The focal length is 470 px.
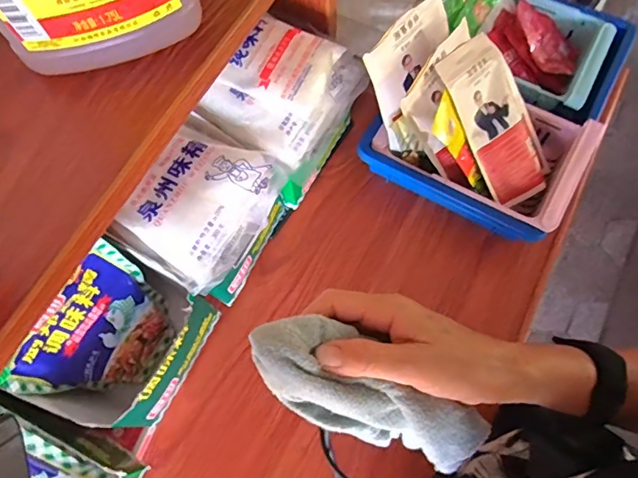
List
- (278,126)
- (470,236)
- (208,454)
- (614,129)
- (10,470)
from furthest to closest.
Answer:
(614,129) > (470,236) > (208,454) > (278,126) > (10,470)

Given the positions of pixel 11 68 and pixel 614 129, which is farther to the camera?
pixel 614 129

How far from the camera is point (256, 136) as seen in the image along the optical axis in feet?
1.593

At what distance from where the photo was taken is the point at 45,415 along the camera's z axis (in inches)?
16.36

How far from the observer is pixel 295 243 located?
1.966ft

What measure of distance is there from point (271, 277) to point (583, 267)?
44.97 inches

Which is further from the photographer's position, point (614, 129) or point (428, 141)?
point (614, 129)

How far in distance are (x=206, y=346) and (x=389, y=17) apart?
1.625 ft

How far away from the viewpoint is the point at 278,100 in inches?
18.84

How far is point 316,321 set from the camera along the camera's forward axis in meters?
0.284

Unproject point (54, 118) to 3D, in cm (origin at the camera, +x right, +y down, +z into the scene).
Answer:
(-19.3, -8.8, 33.8)

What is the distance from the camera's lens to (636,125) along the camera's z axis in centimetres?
133.0

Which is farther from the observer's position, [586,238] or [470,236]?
[586,238]

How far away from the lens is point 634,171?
57.07 inches

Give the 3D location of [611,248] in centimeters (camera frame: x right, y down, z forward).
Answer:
(85.1, 2.7, 135.7)

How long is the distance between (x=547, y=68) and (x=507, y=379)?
20.03 inches

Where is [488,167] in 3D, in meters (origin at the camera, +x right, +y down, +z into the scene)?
(0.200, -0.085, 0.548)

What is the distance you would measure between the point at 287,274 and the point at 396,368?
0.326 metres

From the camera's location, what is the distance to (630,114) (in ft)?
4.265

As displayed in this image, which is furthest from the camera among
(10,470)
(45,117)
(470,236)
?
(470,236)

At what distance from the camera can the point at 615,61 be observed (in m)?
0.582

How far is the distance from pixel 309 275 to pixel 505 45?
0.403m

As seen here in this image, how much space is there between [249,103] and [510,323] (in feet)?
1.337
